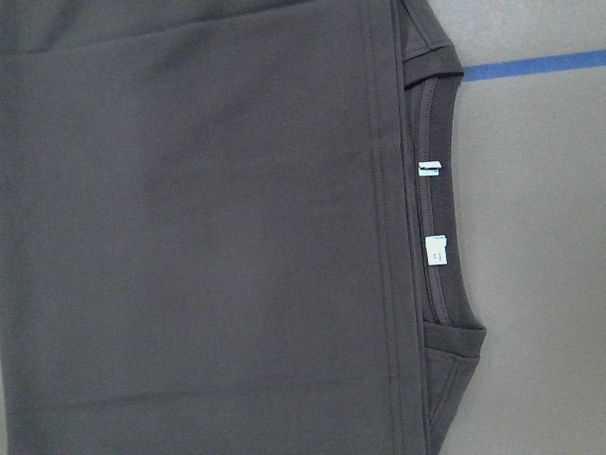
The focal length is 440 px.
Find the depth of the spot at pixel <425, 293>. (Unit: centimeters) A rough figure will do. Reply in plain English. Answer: Estimated at 29 cm.
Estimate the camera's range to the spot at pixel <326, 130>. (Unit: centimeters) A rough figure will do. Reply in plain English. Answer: It's 30 cm away.
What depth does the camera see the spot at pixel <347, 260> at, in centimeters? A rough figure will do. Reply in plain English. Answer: Roughly 30 cm from the viewpoint.
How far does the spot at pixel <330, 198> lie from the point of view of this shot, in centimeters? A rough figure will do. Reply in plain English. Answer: Approximately 30 cm.
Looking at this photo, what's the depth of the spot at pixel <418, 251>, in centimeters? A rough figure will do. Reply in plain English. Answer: Somewhere near 29 cm.
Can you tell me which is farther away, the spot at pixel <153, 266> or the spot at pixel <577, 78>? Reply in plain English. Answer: That would be the spot at pixel <153, 266>.
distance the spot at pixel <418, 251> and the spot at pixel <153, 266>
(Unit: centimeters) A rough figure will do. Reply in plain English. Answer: 19 cm or so.
